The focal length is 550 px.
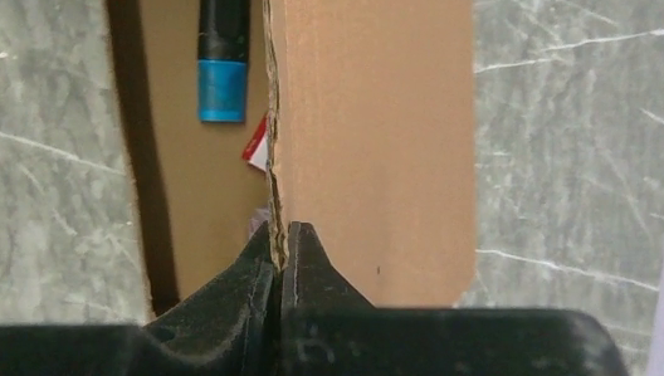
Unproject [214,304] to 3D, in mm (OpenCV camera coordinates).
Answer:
(-19, 19, 88)

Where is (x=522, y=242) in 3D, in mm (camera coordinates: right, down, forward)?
(151, 43, 441)

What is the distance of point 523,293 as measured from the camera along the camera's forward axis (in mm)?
452

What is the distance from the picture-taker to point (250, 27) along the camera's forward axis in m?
0.298

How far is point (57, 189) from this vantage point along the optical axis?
279 millimetres

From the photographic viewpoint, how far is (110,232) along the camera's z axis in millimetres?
295

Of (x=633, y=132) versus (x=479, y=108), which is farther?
(x=633, y=132)

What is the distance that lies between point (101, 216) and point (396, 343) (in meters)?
0.289

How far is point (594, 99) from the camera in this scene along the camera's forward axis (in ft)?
1.465

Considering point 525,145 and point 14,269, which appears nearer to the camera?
point 14,269

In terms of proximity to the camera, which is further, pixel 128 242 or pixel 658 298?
pixel 658 298

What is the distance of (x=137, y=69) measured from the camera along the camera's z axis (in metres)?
0.285

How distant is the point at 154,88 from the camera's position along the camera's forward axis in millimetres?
291

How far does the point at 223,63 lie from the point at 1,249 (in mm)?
149

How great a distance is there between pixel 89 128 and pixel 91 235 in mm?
58

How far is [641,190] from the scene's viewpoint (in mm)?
496

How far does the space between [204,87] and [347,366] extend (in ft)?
0.909

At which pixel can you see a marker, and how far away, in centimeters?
(221, 19), 28.6 centimeters
